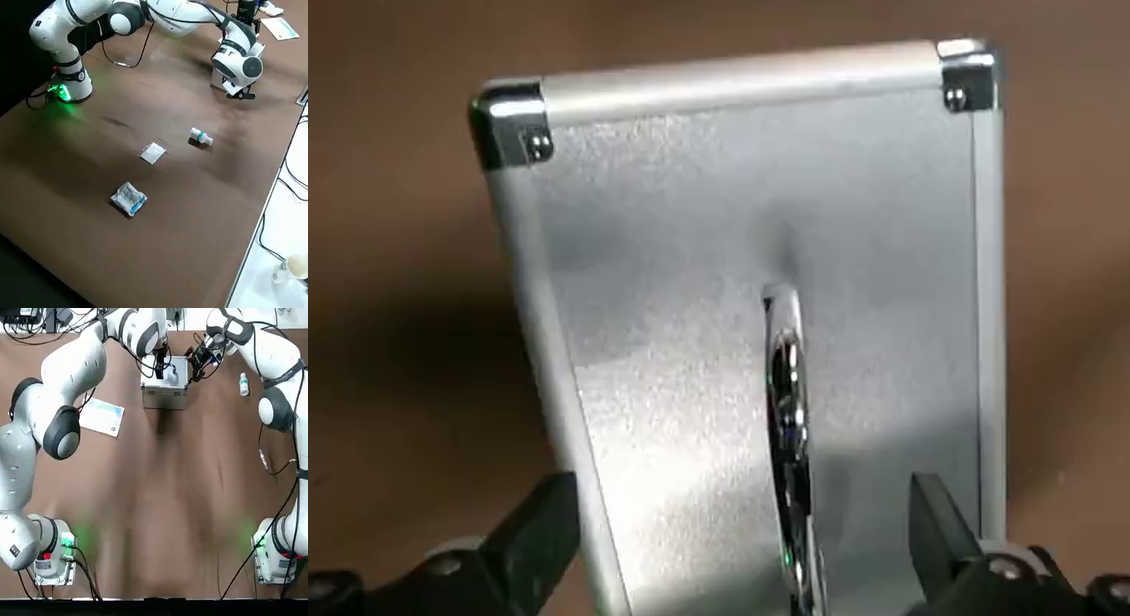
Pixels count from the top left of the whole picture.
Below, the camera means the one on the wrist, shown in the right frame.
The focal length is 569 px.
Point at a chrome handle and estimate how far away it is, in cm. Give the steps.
Pixel: (788, 442)
Opposite edges: (770, 464), (810, 461)
Apparent size = √((810 - 770)² + (464 - 461)²) = 40 px
Real size ≈ 1.1 cm
Distance = focal length × real size / apparent size = 569 × 1.1 / 40 = 15.6 cm
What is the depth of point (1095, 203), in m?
0.353
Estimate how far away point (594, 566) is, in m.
0.189
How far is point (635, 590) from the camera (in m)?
0.194
